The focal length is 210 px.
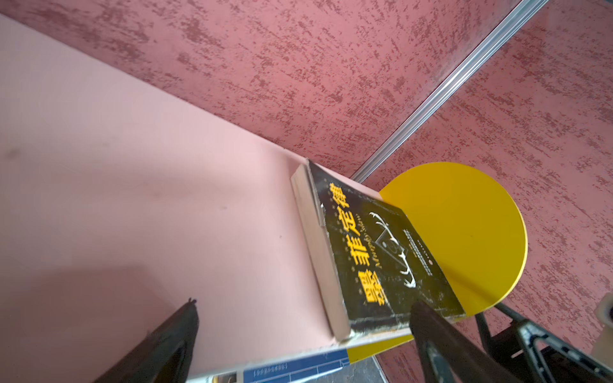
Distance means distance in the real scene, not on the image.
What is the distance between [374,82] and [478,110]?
1.150 ft

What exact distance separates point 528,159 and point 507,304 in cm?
34.1

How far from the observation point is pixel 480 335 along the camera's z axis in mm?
278

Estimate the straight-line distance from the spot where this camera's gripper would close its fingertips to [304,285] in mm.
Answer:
66

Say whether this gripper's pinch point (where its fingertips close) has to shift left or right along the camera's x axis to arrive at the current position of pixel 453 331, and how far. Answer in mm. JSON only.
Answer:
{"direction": "right", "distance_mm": 52}

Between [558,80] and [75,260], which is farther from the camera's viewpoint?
[558,80]

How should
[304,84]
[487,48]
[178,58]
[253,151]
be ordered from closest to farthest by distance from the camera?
[253,151]
[178,58]
[304,84]
[487,48]

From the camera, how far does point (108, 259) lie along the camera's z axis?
98 mm

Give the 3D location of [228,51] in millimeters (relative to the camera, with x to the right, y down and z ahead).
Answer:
(-104, -178, 296)

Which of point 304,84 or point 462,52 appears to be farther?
point 462,52

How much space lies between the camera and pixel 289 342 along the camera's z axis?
12.6 centimetres

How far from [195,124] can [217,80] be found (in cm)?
16.4

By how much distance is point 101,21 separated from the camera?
22.2 centimetres

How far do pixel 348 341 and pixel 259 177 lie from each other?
0.458ft

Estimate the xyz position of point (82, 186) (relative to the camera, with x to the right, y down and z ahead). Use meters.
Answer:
(-0.112, -0.002, 0.109)

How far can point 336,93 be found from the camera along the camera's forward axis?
0.45 metres

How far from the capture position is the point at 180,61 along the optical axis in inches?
10.99

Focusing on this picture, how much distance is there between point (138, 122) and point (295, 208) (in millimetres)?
138

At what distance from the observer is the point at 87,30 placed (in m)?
0.22

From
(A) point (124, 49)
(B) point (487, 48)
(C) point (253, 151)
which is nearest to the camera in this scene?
(C) point (253, 151)

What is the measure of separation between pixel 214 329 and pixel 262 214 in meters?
0.08

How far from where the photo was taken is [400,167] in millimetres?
731

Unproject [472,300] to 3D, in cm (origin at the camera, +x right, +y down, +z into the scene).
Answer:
(20.1, 12.3, 25.6)

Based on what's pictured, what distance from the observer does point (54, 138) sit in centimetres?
11.4

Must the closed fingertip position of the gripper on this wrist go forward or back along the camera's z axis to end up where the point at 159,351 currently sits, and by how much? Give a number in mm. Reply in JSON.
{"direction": "back", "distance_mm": 24}

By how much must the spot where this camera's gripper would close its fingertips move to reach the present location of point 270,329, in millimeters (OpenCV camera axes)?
(-18, 24, 30)

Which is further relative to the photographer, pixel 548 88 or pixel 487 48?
pixel 487 48
